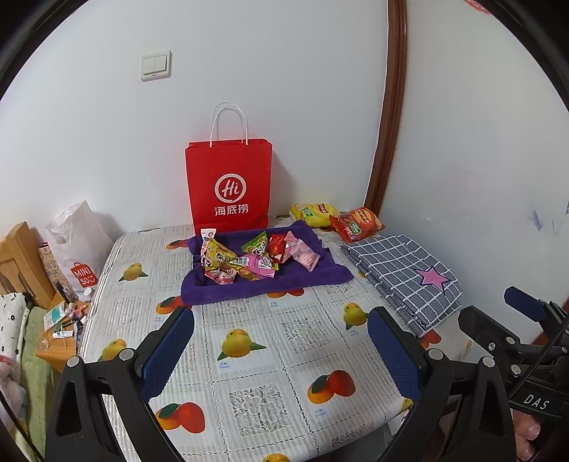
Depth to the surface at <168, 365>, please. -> Approximately 7.7 cm
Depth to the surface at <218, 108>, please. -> Approximately 51.5 cm
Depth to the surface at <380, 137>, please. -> Approximately 71.8 cm
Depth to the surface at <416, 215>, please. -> Approximately 68.1 cm
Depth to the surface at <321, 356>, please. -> Approximately 34.3 cm
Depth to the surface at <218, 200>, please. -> Approximately 57.1 cm
